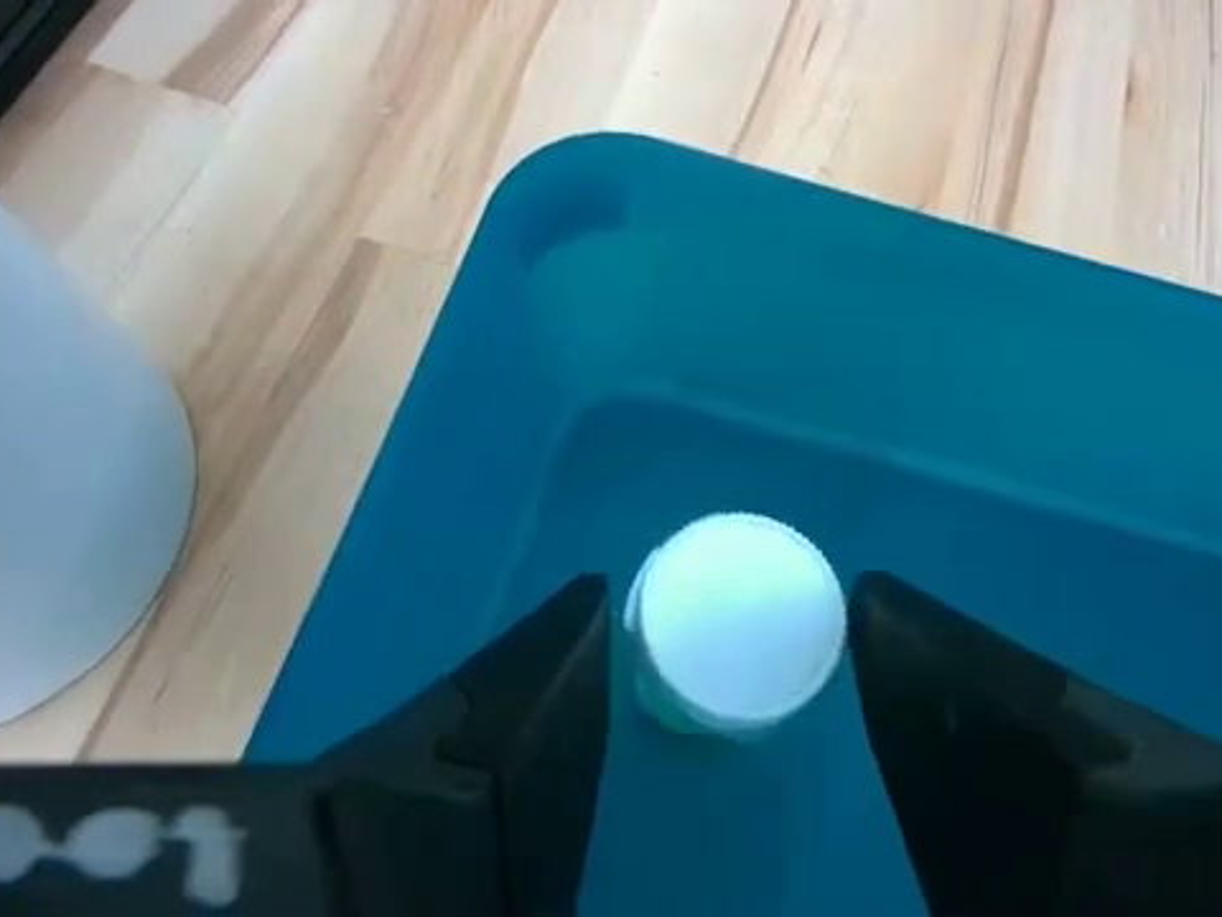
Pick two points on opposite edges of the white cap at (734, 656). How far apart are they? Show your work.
Physical span: about 2.8 cm
Opposite edges: (734, 513), (734, 737)
Span in the image = 737 - 513 = 224 px
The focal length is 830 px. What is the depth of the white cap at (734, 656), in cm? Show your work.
Distance = focal length * physical span / span in the image = 830 * 2.8 / 224 = 10.4 cm
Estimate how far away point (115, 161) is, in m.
0.201
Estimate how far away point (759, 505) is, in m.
0.175
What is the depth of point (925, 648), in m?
0.081
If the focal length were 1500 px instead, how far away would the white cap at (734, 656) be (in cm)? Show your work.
Distance = focal length * physical span / span in the image = 1500 * 2.8 / 224 = 18.8 cm
